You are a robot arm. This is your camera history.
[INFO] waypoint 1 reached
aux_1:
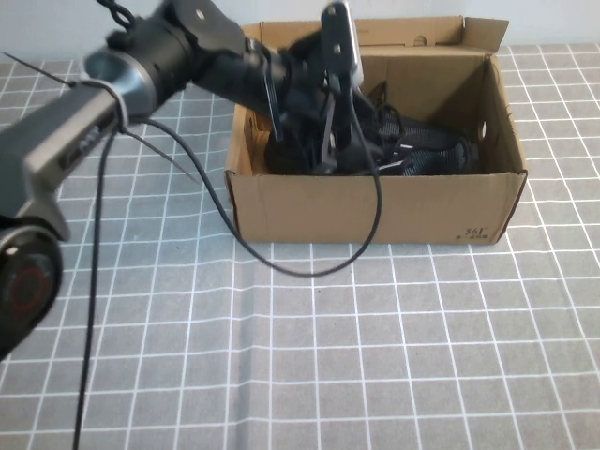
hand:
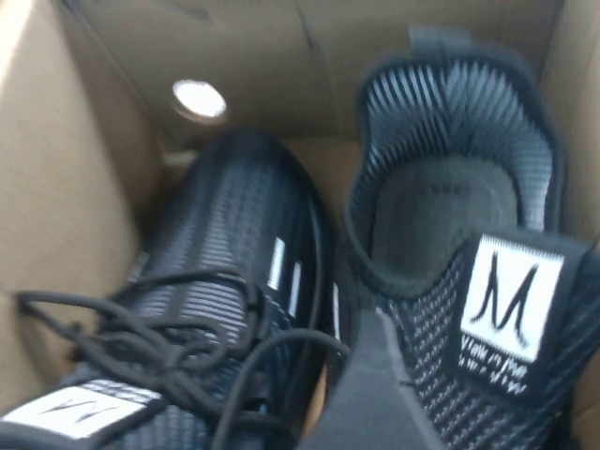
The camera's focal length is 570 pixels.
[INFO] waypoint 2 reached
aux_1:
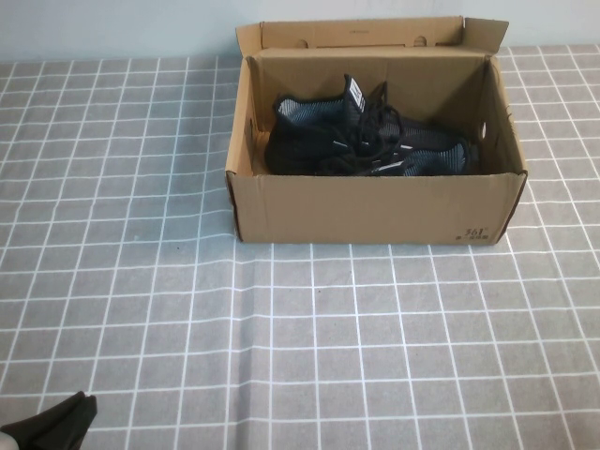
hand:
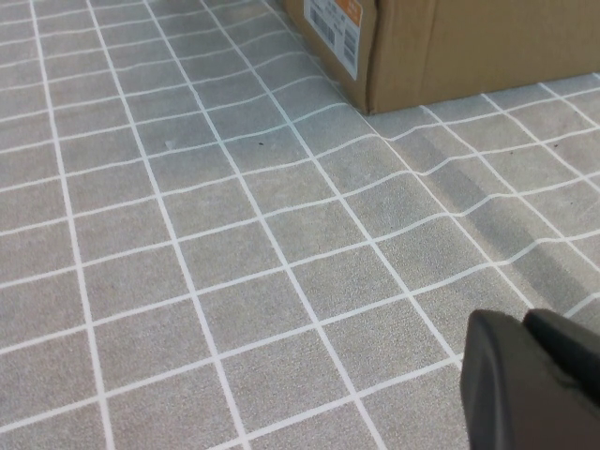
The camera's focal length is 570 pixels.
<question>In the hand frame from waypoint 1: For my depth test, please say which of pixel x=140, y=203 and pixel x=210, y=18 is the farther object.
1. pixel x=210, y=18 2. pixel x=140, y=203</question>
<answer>2.</answer>
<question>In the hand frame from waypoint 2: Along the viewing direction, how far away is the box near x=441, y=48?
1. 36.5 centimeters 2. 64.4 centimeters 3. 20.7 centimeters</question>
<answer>1.</answer>
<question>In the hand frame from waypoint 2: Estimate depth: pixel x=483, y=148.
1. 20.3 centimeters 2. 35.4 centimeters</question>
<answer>2.</answer>
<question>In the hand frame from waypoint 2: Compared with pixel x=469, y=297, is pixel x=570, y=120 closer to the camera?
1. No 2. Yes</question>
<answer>1.</answer>
